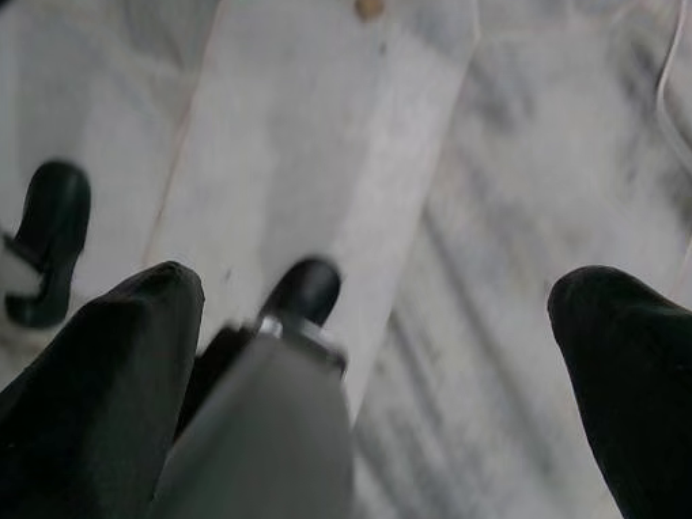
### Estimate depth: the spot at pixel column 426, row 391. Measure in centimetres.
66.0 cm

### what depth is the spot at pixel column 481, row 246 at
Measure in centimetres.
65.4 cm

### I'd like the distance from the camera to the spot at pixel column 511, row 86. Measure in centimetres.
64.4 cm

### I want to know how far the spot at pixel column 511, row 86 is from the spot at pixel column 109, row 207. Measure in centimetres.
48.5 cm

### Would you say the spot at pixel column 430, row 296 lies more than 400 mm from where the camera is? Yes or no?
yes

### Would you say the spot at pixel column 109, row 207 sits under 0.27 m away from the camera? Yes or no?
no

